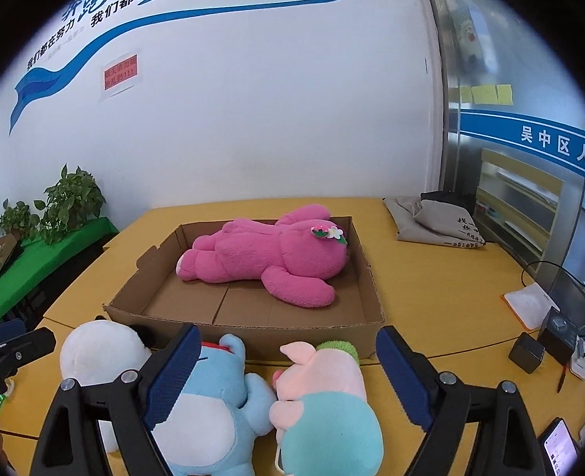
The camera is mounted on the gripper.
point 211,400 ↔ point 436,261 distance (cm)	58
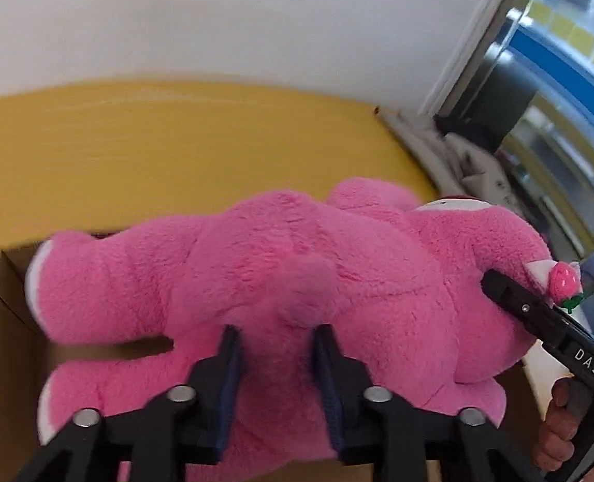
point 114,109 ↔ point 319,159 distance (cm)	35
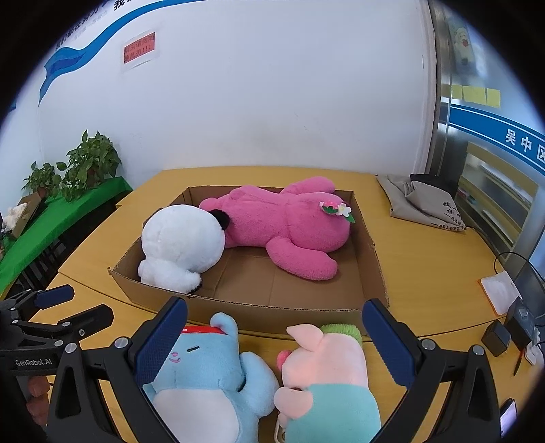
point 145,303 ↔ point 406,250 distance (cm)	57
